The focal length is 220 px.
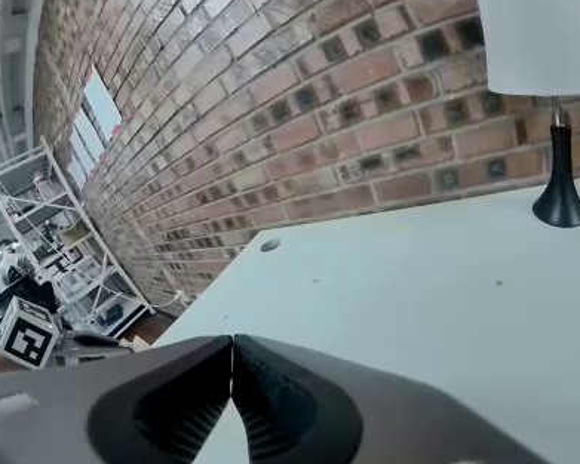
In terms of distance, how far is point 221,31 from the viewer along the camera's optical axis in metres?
0.399

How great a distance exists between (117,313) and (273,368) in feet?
8.172

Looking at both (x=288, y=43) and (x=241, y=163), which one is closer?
(x=288, y=43)

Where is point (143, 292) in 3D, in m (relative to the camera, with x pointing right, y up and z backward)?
(-1.409, -0.620, -1.835)

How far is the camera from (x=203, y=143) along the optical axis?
60.2 centimetres

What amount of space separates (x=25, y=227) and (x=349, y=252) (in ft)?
7.881

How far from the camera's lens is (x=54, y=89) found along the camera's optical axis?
0.750 meters

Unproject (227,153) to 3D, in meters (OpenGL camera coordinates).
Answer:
(-0.169, 0.224, -0.592)

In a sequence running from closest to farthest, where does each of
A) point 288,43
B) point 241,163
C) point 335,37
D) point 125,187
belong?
point 335,37 → point 288,43 → point 241,163 → point 125,187

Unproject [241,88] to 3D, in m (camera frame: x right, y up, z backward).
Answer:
(-0.103, 0.347, -0.472)

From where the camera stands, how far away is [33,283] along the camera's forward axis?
0.899 meters

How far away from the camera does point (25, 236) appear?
3.621ft

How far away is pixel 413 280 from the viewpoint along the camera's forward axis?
1.030ft

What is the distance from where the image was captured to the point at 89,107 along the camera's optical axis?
0.710m

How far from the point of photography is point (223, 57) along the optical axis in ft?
1.429

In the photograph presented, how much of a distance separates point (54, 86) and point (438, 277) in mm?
1939

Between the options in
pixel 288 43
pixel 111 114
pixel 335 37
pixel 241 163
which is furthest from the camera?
pixel 111 114

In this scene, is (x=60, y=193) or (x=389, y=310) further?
(x=60, y=193)

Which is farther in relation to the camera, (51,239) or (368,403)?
(51,239)

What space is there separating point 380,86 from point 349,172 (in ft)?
0.616

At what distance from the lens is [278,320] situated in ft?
1.120

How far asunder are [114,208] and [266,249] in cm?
119.4

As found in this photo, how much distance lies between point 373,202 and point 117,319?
238.6 centimetres
